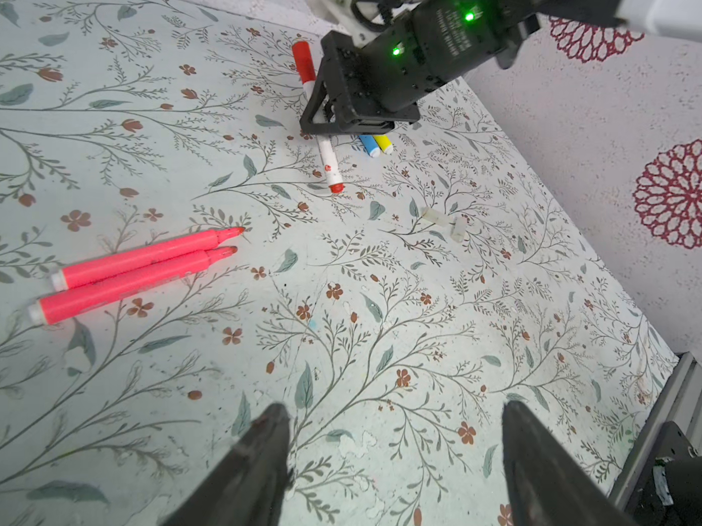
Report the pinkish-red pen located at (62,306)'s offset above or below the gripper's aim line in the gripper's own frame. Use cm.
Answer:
down by 4.6
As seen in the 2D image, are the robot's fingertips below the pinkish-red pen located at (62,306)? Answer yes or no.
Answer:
Yes
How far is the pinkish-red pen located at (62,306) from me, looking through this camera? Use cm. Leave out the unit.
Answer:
20.7
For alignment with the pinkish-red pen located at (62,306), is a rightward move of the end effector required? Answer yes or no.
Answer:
No
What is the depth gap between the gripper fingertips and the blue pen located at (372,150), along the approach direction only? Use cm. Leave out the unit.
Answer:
38.8
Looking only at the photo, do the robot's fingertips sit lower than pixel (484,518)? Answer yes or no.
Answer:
No
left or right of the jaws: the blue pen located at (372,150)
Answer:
left
